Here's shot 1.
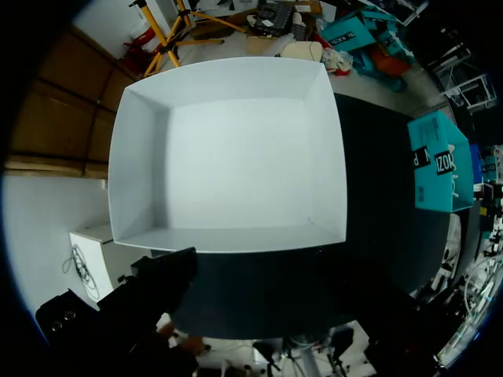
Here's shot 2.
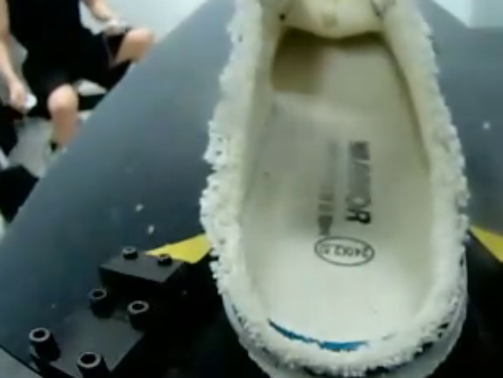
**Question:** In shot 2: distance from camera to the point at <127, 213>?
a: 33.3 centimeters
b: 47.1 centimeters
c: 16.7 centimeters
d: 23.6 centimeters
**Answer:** c

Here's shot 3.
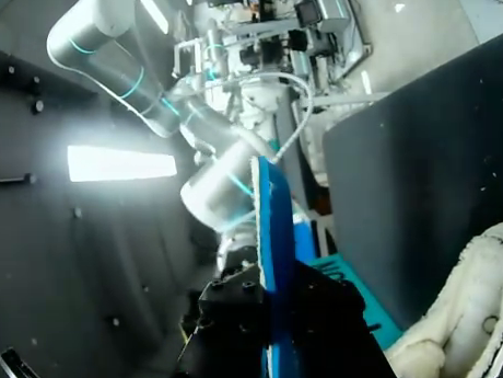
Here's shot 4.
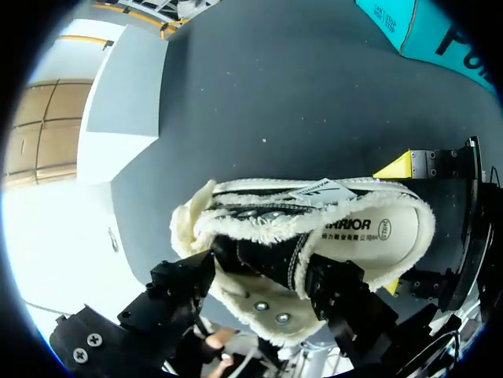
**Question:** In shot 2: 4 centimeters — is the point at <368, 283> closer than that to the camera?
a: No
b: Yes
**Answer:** a

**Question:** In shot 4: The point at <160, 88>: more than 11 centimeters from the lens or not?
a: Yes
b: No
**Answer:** a

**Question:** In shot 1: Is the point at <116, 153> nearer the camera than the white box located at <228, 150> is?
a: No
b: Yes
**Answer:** b

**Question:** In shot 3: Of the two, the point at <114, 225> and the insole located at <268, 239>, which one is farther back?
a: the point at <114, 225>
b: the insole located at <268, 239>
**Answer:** a

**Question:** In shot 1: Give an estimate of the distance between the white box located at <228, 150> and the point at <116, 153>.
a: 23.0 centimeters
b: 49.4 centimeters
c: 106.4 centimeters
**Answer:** a

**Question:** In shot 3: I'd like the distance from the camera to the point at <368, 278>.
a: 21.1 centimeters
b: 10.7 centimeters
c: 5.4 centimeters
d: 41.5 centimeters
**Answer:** d

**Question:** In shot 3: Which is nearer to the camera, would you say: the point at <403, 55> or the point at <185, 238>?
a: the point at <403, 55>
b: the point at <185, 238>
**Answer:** a

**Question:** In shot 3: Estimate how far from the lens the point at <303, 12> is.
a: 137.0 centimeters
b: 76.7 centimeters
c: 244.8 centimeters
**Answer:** a

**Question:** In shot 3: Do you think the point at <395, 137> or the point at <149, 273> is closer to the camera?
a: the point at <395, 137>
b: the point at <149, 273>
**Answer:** a

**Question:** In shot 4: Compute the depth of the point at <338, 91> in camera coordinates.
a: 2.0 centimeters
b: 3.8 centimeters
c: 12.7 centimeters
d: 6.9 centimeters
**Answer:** c

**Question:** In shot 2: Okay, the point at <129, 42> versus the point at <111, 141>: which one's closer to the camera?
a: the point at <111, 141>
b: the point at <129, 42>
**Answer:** a

